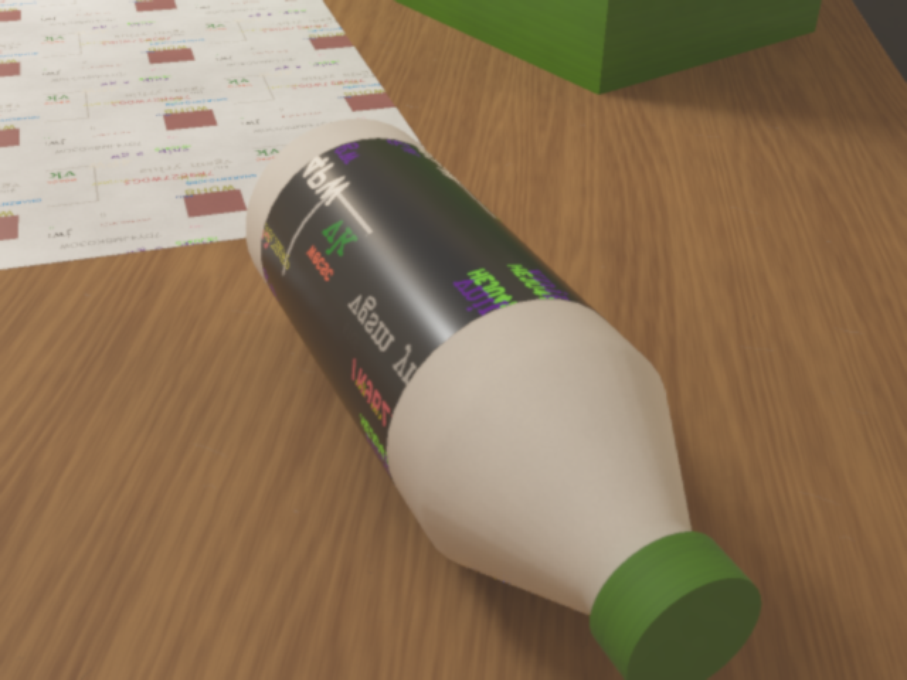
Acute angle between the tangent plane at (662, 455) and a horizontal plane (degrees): 47
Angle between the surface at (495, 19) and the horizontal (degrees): 90
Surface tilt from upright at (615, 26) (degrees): 0
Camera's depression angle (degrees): 34
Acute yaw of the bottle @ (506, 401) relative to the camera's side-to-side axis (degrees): 64
